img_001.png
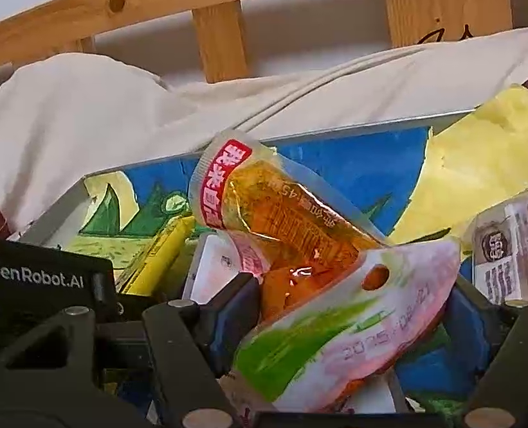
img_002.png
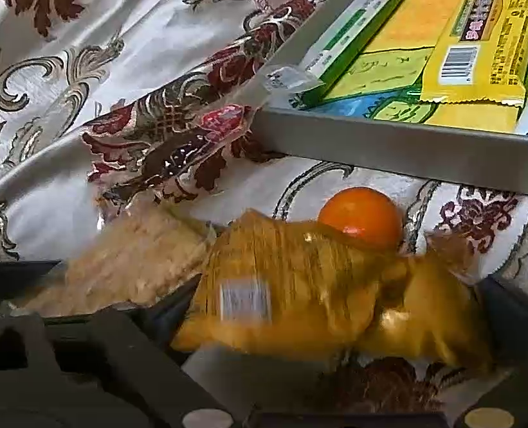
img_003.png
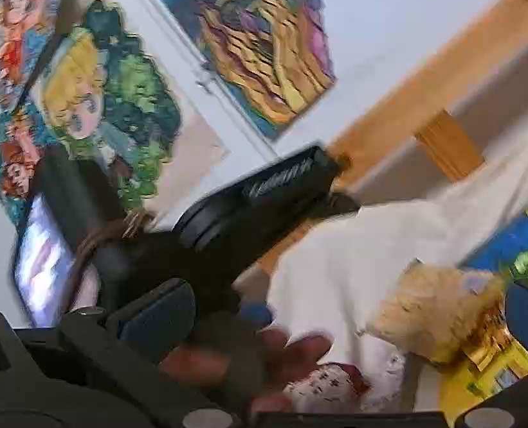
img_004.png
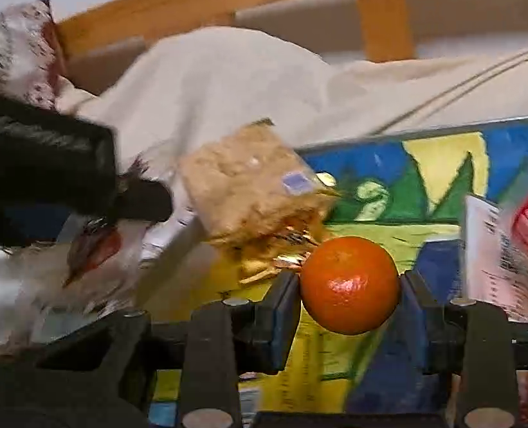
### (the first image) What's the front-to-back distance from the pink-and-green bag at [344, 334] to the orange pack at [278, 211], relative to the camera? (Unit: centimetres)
3.9 cm.

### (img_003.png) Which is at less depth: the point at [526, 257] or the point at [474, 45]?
The point at [526, 257].

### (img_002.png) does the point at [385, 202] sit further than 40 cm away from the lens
No.

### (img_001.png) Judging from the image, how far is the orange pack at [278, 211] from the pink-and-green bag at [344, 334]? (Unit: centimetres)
5.1 cm.

